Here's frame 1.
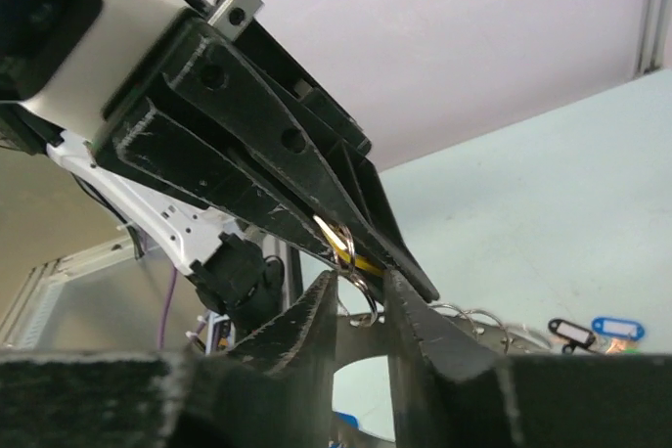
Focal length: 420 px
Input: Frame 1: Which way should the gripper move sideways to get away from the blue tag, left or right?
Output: left
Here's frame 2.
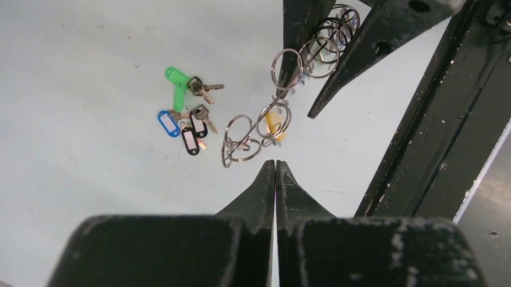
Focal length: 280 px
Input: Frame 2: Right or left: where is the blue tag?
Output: left
